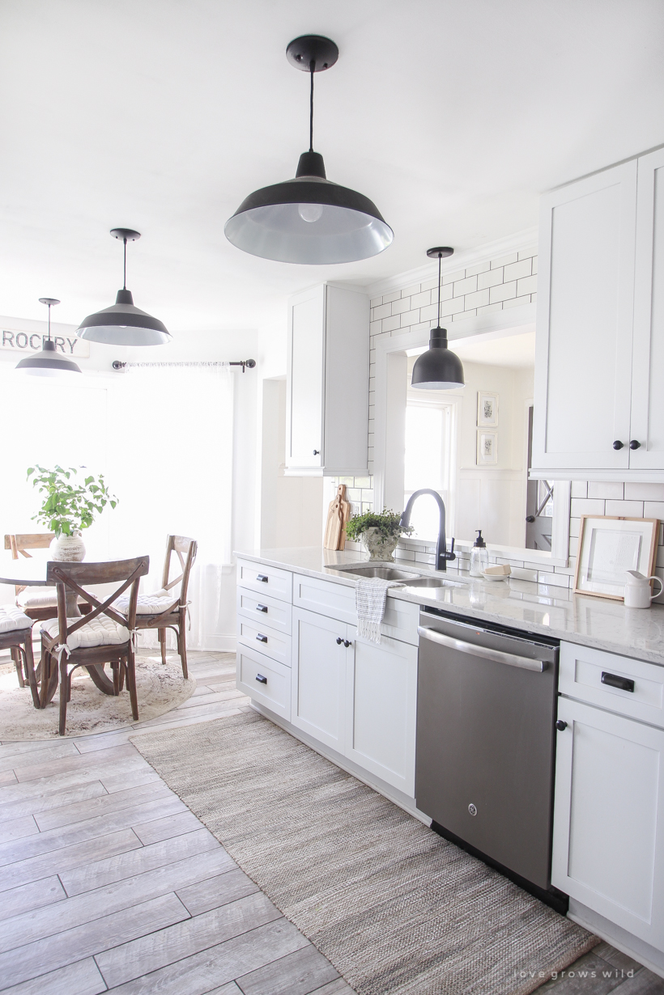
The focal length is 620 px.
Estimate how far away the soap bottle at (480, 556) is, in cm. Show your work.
Opposite edges: (480, 530), (478, 577)
Physical span ~ 22.8 cm
Apparent span = sqrt((480 - 478)**2 + (577 - 530)**2) = 47 px
Distance from the camera = focal length * physical span / apparent span = 620 * 22.8 / 47 = 300.8 cm
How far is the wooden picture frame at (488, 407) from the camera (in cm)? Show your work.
Opposite edges: (487, 392), (487, 426)
Physical span ~ 36.0 cm
Apparent span = 426 - 392 = 34 px
Distance from the camera = focal length * physical span / apparent span = 620 * 36.0 / 34 = 656.5 cm
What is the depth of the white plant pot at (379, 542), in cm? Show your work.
Opposite edges: (361, 542), (398, 542)
Physical span ~ 20.2 cm
Apparent span = 398 - 361 = 37 px
Distance from the camera = focal length * physical span / apparent span = 620 * 20.2 / 37 = 338.5 cm
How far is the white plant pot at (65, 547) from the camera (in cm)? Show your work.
Opposite edges: (49, 549), (85, 549)
Physical span ~ 22.0 cm
Apparent span = 85 - 49 = 36 px
Distance from the camera = focal length * physical span / apparent span = 620 * 22.0 / 36 = 378.9 cm
